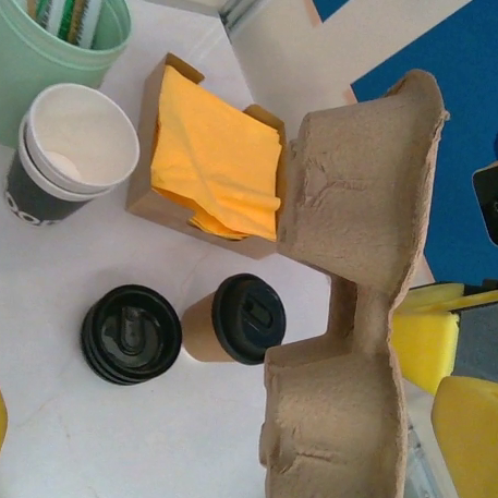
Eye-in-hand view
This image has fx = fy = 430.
**In the approach direction, what's the distance between the fingertips and the green cup, in meters?**
Approx. 0.286 m.

**Quick check: fingertips to the cardboard carrier at (x=354, y=190), along the approach axis, how far, in meters?**
Approx. 0.092 m.

**Tell me the horizontal and vertical moves to align the end effector with the cardboard carrier at (x=354, y=190). Use meters.**
Right: 0.054 m; up: 0.017 m.

**State whether the green cup appears left or right of the gripper.**
Left.

